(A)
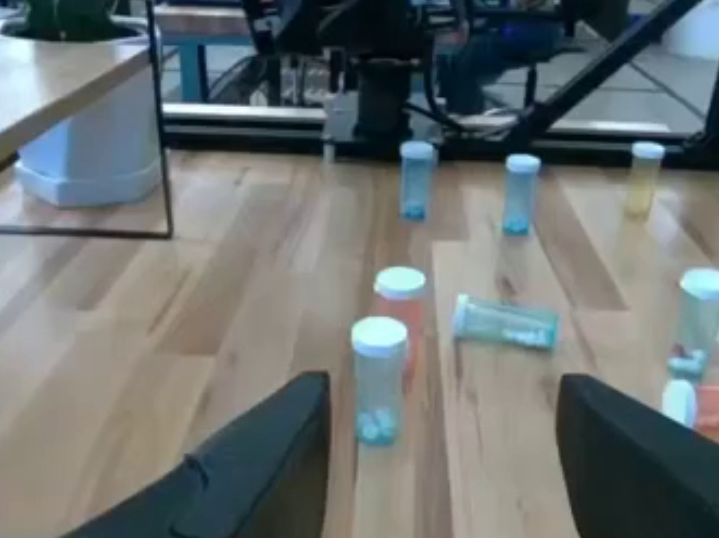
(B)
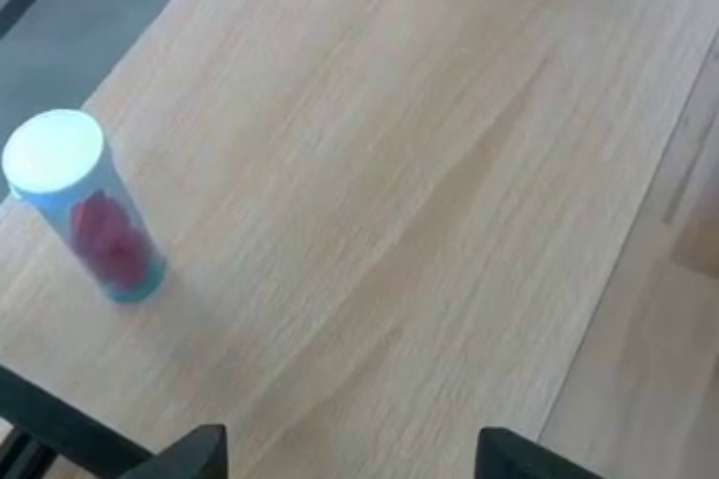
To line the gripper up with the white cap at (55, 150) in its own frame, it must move 4cm up.
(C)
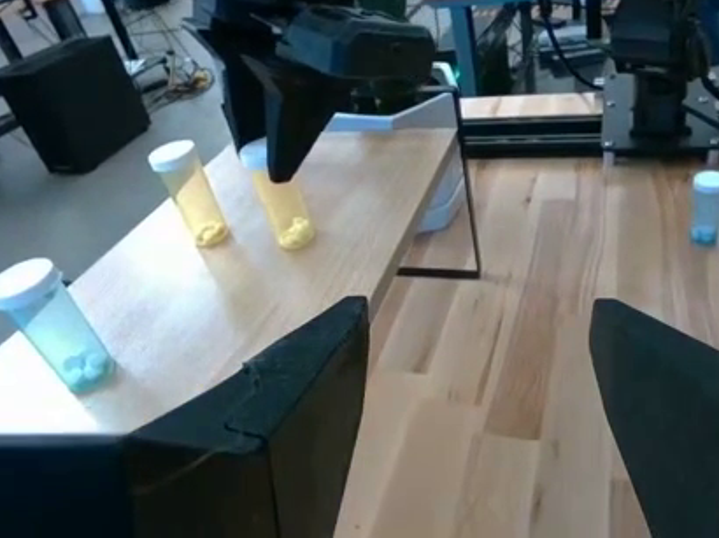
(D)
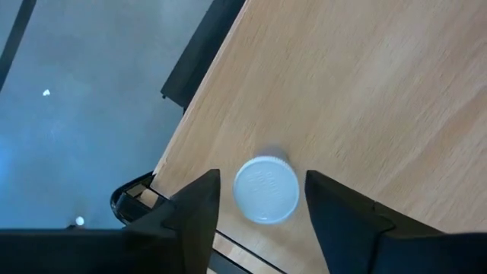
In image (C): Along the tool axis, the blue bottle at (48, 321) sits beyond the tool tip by 12cm.
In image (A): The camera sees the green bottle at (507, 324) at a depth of 43cm.
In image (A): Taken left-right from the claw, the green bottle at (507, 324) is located 6cm right.
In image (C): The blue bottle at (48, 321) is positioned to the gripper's left.
